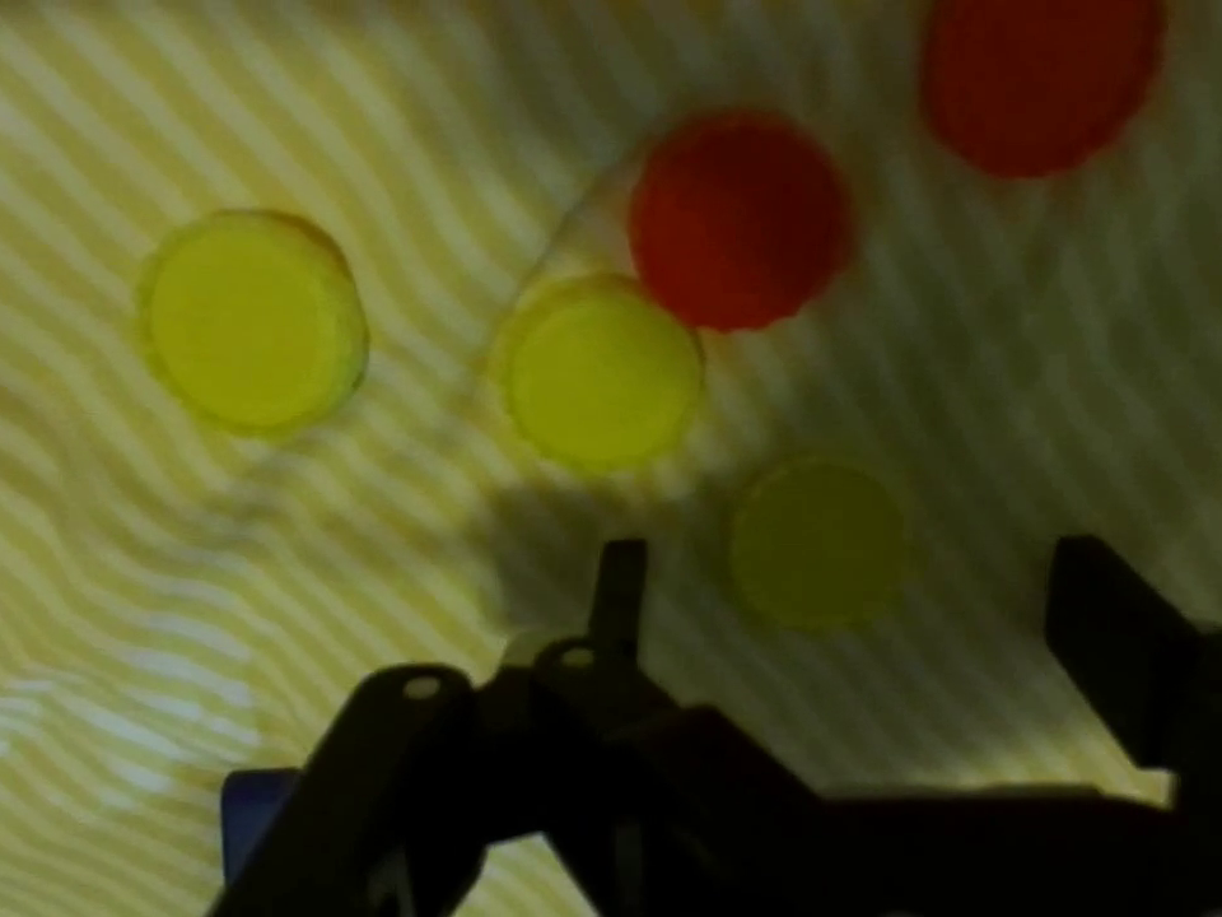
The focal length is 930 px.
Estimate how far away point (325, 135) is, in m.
0.129
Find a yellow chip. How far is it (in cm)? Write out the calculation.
Location: (821, 540)
Endpoints: (726, 543), (913, 543)
Size in pixels = 913 - 726 = 187 px
Actual size ≈ 3.2 cm
Distance from the camera = focal length × actual size / size in pixels = 930 × 3.2 / 187 = 15.9 cm
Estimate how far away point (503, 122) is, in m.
0.129
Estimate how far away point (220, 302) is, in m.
0.135
